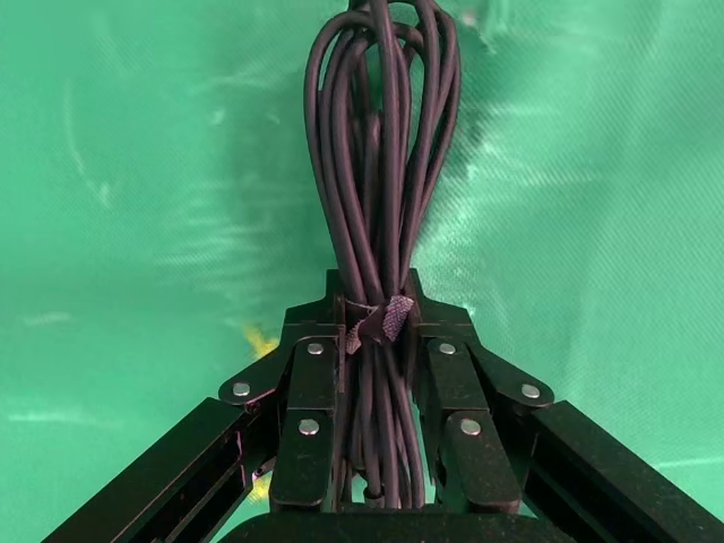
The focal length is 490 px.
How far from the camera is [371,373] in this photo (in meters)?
0.145

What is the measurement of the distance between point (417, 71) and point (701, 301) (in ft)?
0.394

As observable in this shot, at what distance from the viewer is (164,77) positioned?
6.26 inches

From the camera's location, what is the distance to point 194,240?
171 millimetres

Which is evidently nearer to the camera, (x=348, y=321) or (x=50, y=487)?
(x=348, y=321)

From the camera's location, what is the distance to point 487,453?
0.087 metres

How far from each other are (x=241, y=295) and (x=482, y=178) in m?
0.092

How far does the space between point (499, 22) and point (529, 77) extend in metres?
0.019

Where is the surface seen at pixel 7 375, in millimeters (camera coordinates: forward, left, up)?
(188, 141, -41)

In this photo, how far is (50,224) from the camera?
6.80 inches

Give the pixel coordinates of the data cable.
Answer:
[378, 135]

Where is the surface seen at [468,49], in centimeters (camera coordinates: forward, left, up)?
(15.2, -3.2, 6.8)

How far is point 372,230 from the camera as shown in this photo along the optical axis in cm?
14.5

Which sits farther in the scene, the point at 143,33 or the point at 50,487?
the point at 50,487

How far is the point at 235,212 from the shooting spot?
0.551ft

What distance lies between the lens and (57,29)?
15.7 cm

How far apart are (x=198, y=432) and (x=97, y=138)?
0.121 metres
